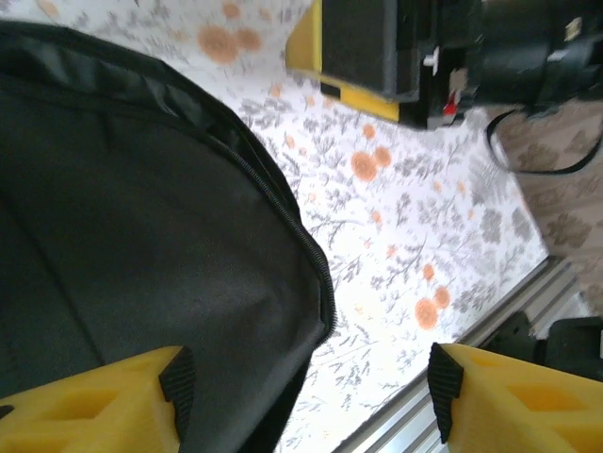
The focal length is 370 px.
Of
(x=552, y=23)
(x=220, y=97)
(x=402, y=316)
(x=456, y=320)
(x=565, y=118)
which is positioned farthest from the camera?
(x=565, y=118)

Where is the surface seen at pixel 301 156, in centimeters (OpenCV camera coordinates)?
(-0.4, -8.1, 42.1)

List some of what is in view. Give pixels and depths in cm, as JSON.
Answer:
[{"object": "yellow-and-black block", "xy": [363, 47], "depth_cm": 16.7}]

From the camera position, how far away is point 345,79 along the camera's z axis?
17.2 cm

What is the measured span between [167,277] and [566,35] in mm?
239

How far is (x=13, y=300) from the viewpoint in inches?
6.82

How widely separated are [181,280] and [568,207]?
27.93 inches

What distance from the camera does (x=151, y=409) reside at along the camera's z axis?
7.1 centimetres

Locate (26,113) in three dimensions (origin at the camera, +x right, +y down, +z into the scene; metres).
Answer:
(-0.159, -0.065, 0.208)

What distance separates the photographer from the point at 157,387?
2.94 inches

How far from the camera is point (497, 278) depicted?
560mm

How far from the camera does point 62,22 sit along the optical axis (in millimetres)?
320

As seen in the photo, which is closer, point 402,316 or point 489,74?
point 489,74

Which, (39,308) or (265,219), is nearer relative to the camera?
(39,308)

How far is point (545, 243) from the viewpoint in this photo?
2.317ft

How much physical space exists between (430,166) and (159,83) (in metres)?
0.406

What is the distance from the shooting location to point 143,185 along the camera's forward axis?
22.9cm

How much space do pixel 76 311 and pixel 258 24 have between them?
0.386 metres
